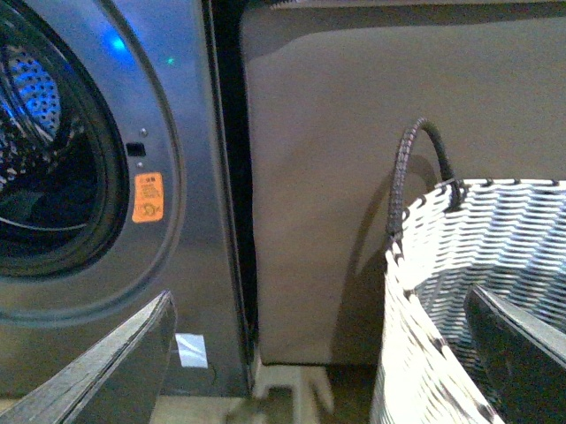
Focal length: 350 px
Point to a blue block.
not in frame
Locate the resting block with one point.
not in view
